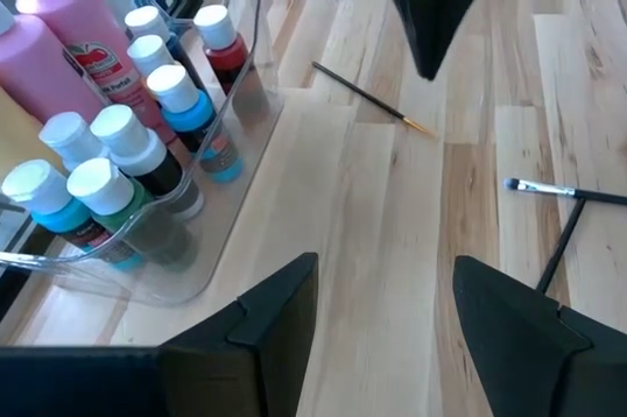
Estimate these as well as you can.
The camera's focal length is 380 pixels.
Input: The gripper is over the yellow bottle at (12, 146) and must go to the thin dark paintbrush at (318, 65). Which way across the image should it move, right or left?
Output: right
Input: Horizontally speaking, is the yellow bottle at (12, 146) between the thin dark paintbrush and the right edge of the image?
Output: no
Input: If the camera fired its flash, would the tall pink bottle at (28, 62) catch less of that light than the thin dark paintbrush?
Output: no
